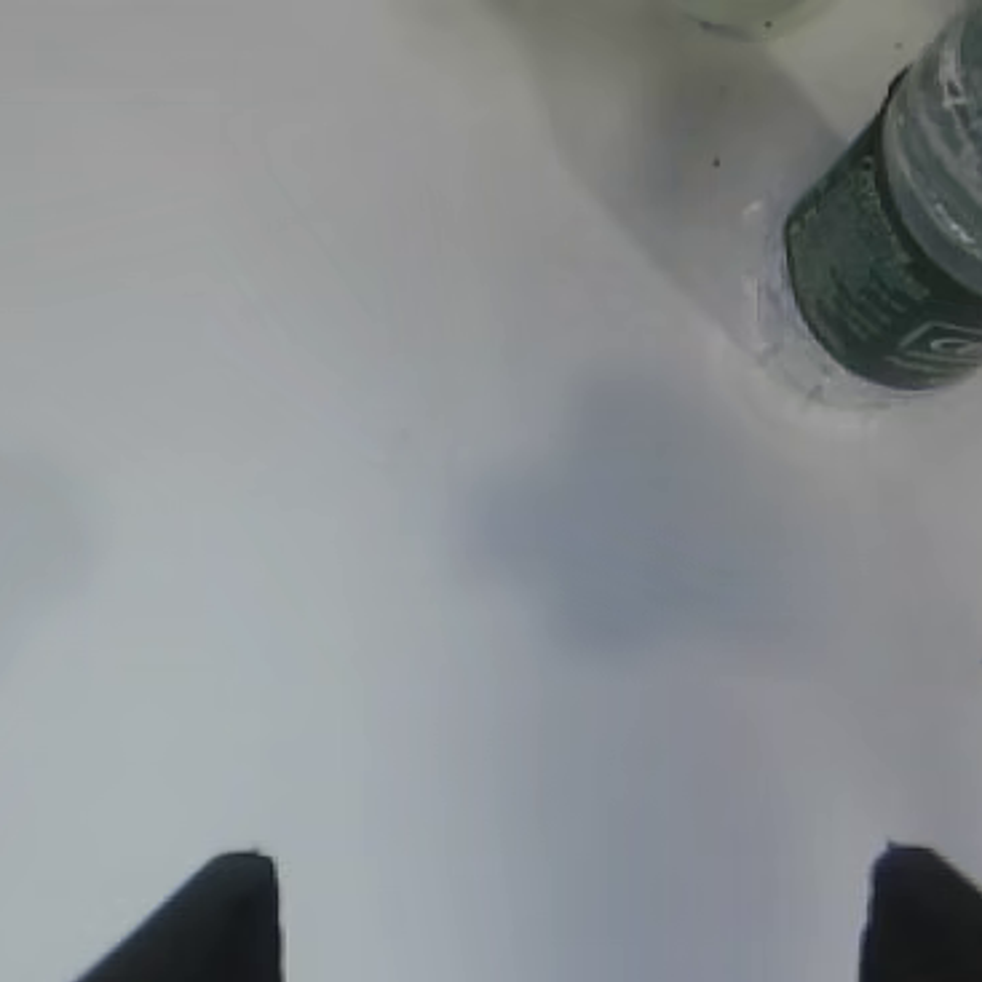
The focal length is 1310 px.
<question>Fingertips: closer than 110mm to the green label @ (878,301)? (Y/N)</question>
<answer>N</answer>
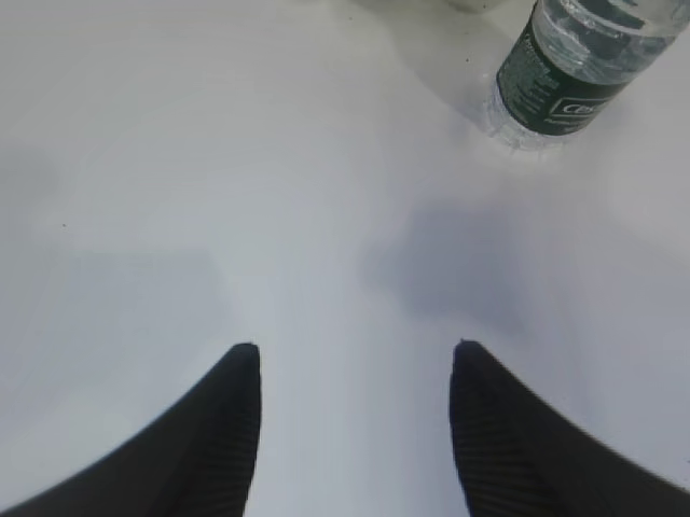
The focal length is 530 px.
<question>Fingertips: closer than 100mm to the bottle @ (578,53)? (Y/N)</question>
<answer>N</answer>
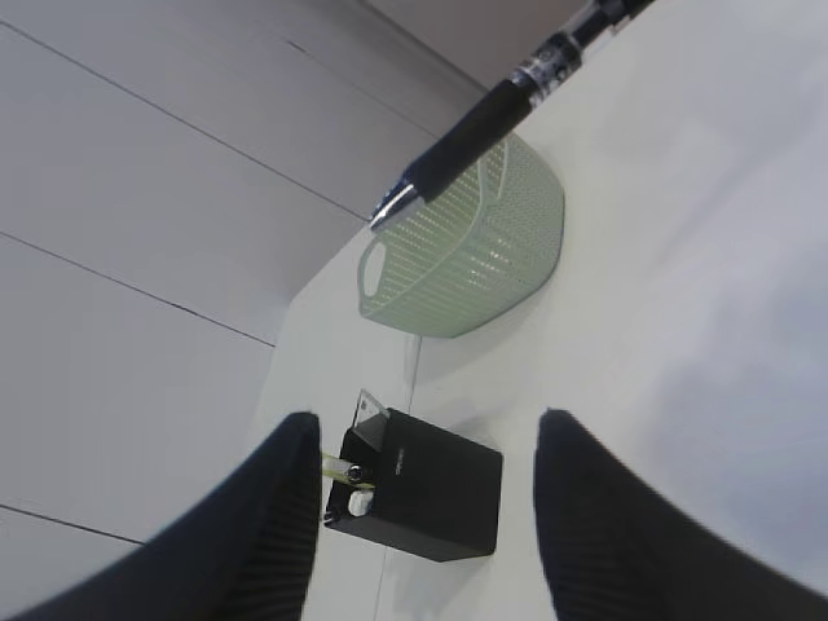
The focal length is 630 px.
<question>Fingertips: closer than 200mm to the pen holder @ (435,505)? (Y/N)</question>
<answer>N</answer>
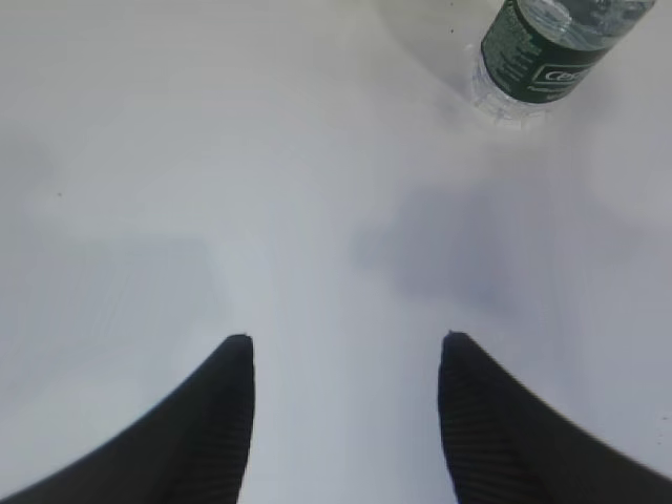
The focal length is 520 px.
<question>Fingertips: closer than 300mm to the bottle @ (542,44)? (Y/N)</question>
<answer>Y</answer>
